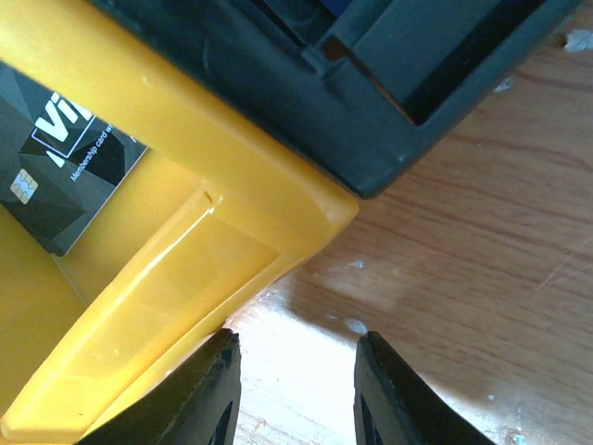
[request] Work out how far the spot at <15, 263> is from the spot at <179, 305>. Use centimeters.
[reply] 9.0
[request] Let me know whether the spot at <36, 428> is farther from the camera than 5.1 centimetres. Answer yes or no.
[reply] Yes.
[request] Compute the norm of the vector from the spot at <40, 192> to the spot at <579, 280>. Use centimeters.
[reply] 16.5
